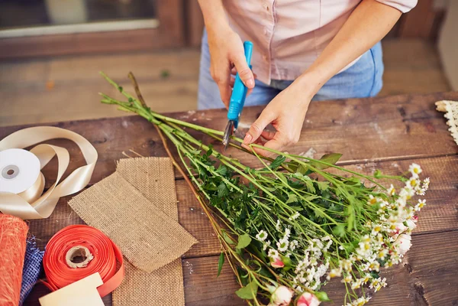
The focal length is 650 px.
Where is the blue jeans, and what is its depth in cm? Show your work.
Position in the image: (331, 90)
Endpoints: (198, 87), (380, 78)
Apparent size = √((380 - 198)² + (87 - 78)²) = 182 px
Physical size ≈ 35.7 cm
Distance = focal length × physical size / apparent size = 650 × 35.7 / 182 = 127.5 cm
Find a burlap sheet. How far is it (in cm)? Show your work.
Position in the image: (136, 217)
Endpoints: (91, 187), (185, 251)
Apparent size = √((185 - 91)² + (251 - 187)²) = 114 px
Physical size ≈ 18.0 cm
Distance = focal length × physical size / apparent size = 650 × 18.0 / 114 = 102.6 cm
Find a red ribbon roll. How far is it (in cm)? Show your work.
Position in the image: (93, 266)
Endpoints: (44, 253), (123, 264)
Apparent size = √((123 - 44)² + (264 - 253)²) = 80 px
Physical size ≈ 11.7 cm
Distance = focal length × physical size / apparent size = 650 × 11.7 / 80 = 95.1 cm
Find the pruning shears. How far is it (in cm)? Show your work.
Position in the image: (237, 99)
Endpoints: (225, 148), (250, 41)
Apparent size = √((250 - 225)² + (148 - 41)²) = 110 px
Physical size ≈ 18.1 cm
Distance = focal length × physical size / apparent size = 650 × 18.1 / 110 = 107.0 cm
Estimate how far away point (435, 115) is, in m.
1.166
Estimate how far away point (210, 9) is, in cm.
116.1
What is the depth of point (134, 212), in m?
1.041
